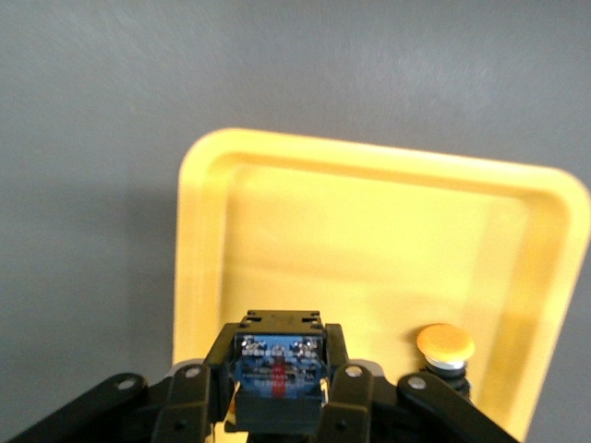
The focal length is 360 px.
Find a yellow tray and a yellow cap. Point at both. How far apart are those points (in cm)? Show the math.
Yellow tray: at (392, 240), depth: about 26.3 cm
Yellow cap: at (446, 343), depth: about 25.3 cm
Gap in the image plane: about 8.2 cm
Depth gap = 26.3 - 25.3 = 1.0 cm
Total distance = sqrt(gap in the image plane^2 + depth gap^2) = sqrt(8.2^2 + 1.0^2) = 8.3 cm
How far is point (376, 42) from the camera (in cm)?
23.4
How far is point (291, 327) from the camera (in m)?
0.137
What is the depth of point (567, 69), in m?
0.231
